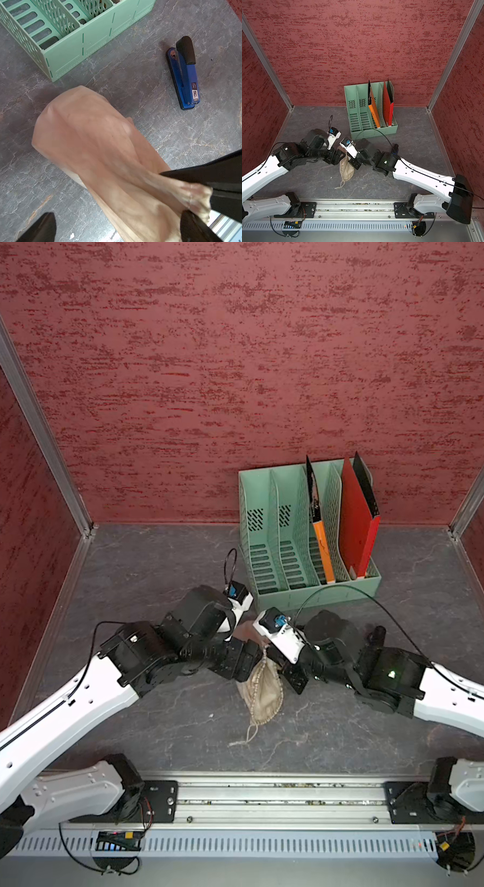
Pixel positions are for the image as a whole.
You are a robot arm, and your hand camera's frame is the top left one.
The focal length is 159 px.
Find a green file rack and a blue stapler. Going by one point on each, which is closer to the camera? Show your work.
Green file rack: pixel (65, 42), depth ≈ 26.9 cm
Blue stapler: pixel (183, 74), depth ≈ 37.3 cm
Comparison: 26.9 < 37.3
Closer: green file rack
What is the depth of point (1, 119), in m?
0.298
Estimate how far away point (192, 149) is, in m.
0.374
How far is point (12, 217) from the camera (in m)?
0.270
